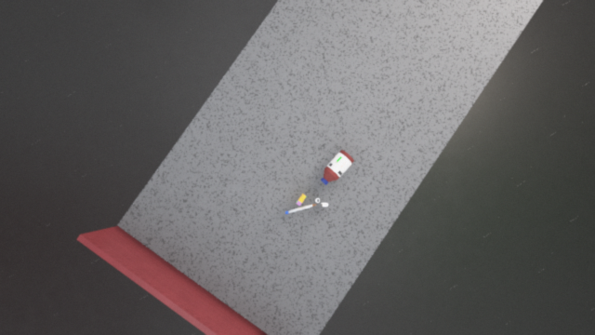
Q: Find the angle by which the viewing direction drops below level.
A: 87°
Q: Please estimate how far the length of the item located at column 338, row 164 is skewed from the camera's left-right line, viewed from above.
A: 48°
